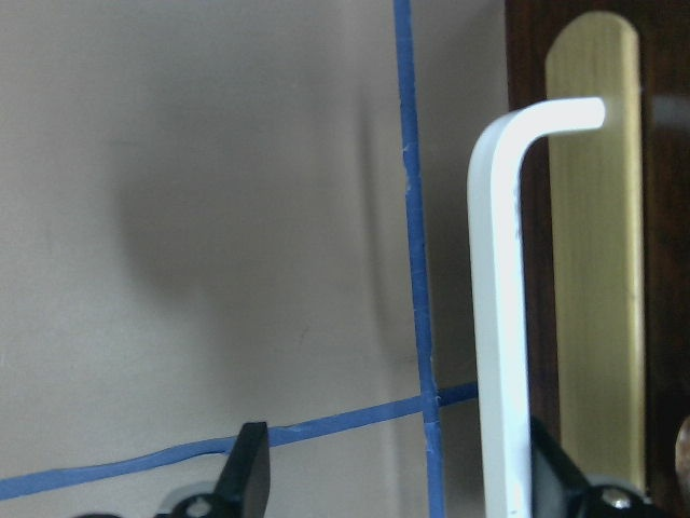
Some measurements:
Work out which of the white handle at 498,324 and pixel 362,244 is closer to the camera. The white handle at 498,324, I think.
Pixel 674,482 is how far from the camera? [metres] Its depth is about 0.154 m.
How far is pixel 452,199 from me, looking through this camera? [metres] Estimated at 0.292 m.
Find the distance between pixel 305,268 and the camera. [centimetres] Roughly 27.0 cm.
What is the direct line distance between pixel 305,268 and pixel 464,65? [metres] Best guess: 0.147 m.
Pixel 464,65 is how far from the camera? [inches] It's 11.3 in away.
